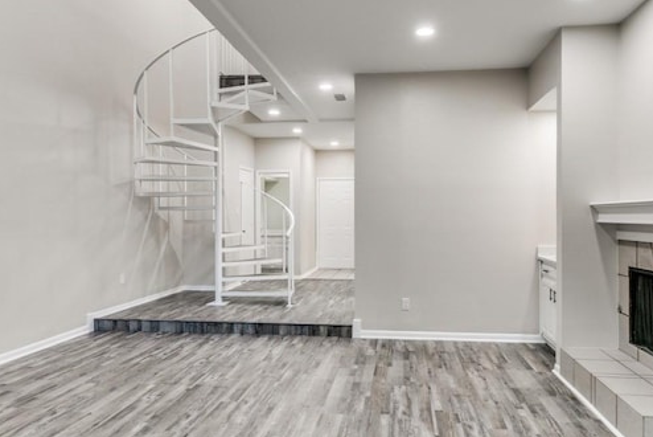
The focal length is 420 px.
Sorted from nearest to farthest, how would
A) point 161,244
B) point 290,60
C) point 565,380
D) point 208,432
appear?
point 208,432
point 565,380
point 290,60
point 161,244

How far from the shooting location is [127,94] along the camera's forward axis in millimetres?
5396

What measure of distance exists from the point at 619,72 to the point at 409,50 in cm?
165

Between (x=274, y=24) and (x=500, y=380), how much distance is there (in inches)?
127

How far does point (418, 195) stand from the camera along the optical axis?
418 cm

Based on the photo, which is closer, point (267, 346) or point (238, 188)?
point (267, 346)

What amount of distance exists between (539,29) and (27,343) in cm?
523

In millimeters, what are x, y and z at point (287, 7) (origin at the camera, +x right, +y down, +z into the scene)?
(-264, -1470, 2918)

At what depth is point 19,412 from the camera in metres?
2.86

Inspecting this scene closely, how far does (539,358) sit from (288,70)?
359 cm

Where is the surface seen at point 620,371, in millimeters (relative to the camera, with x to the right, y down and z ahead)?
(1940, 1006, 2612)

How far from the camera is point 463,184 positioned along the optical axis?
161 inches

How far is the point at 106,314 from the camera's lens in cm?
499

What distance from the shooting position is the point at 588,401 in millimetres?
2635

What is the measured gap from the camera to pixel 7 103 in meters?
3.88

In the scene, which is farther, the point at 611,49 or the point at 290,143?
the point at 290,143

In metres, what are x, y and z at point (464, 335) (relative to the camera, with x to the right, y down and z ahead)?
(1.40, 1.18, 4.11)

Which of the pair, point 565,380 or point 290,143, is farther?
point 290,143

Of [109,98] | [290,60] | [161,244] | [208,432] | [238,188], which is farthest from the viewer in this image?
[238,188]

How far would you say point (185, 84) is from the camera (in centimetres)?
652

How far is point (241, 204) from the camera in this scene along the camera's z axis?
7.54 m

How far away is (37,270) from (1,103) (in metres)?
1.54

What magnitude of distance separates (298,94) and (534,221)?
3.01 m
